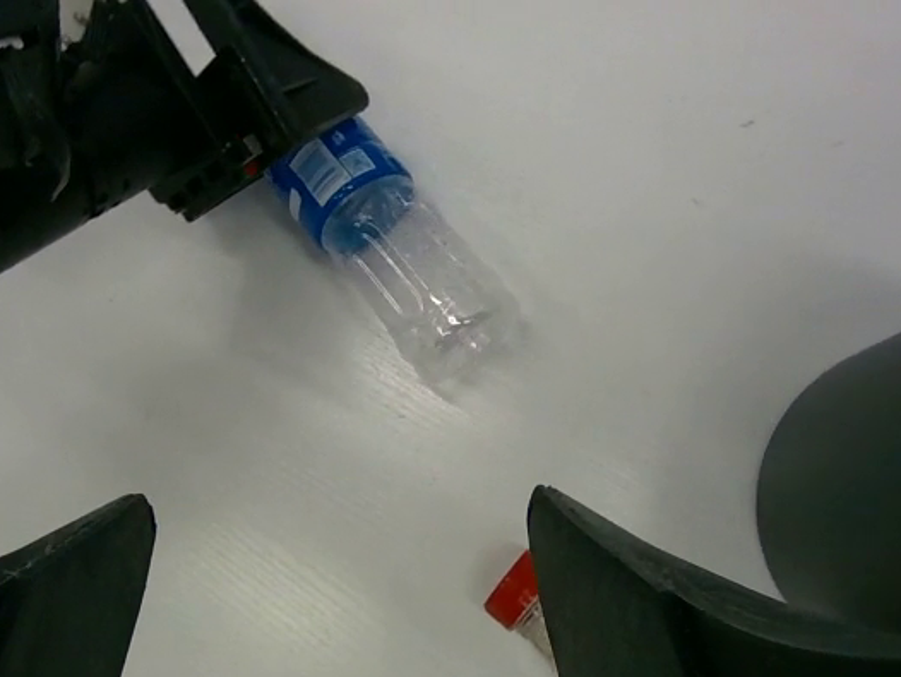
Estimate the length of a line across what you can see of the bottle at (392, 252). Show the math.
True span: about 6.2 cm
Edge pixels: (356, 282), (440, 215)
Span in the image = sqrt((440 - 356)^2 + (282 - 215)^2) = 107 px
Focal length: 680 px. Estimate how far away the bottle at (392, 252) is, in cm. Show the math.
Distance = focal length * true span / span in the image = 680 * 6.2 / 107 = 39.4 cm
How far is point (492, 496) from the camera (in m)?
0.367
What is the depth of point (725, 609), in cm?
8.0
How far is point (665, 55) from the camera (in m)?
0.376
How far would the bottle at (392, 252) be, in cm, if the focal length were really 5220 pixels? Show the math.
Distance = focal length * true span / span in the image = 5220 * 6.2 / 107 = 302.5 cm
